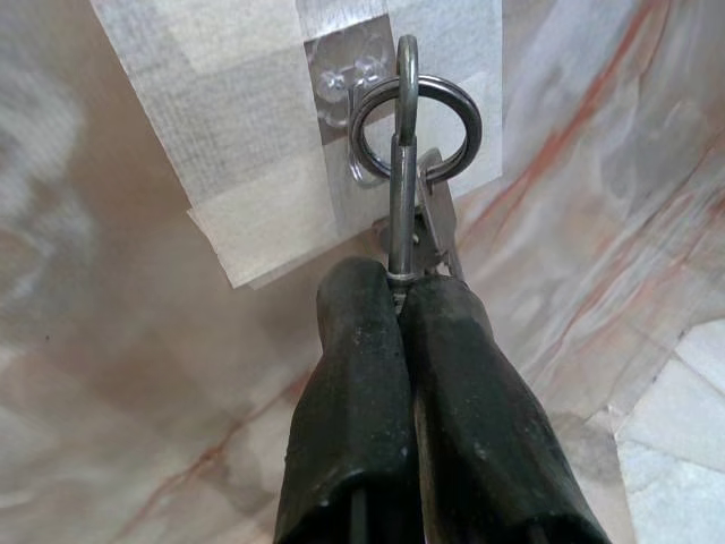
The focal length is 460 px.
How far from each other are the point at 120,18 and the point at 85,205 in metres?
0.037

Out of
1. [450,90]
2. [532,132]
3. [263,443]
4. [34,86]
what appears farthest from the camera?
[263,443]

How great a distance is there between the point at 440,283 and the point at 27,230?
8.2 cm

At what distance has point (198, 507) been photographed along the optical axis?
0.659ft

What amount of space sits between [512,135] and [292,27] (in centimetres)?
8.9

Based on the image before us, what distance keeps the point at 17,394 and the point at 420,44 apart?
0.129 metres

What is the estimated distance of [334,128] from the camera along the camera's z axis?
0.113 meters

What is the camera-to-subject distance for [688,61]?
0.614 feet

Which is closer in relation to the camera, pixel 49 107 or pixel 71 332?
pixel 49 107

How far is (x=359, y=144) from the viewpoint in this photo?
11.2 cm

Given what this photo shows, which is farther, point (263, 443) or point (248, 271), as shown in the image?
point (263, 443)

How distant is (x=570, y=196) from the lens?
20.6 centimetres

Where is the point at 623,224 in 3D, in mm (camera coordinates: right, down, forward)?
(150, -27, 265)

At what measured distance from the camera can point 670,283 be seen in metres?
0.428

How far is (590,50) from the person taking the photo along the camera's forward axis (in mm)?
149

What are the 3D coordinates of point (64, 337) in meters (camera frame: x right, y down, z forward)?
(-0.071, 0.015, 0.110)

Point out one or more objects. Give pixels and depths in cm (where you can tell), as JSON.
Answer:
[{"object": "keys", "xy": [436, 231], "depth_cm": 12.3}, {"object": "clear hook", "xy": [347, 85]}, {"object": "key ring", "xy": [412, 128]}]

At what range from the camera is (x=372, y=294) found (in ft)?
0.309
